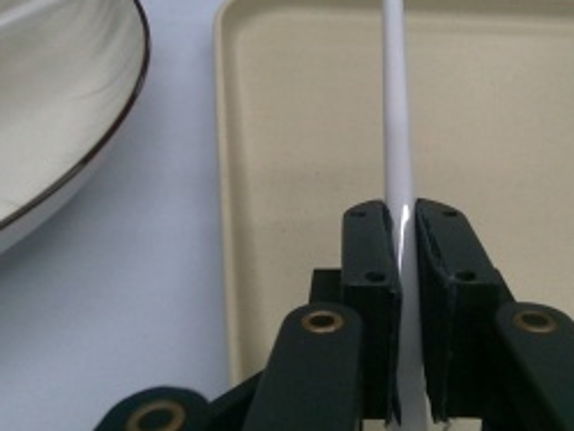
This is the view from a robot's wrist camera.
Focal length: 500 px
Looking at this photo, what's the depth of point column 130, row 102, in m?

0.137m

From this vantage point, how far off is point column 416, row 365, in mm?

83mm

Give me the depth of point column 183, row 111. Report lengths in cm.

18.2cm

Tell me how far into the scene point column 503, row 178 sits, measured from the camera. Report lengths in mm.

170mm

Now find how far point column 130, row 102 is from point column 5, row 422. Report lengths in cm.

8.0cm

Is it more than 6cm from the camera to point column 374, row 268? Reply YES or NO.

YES

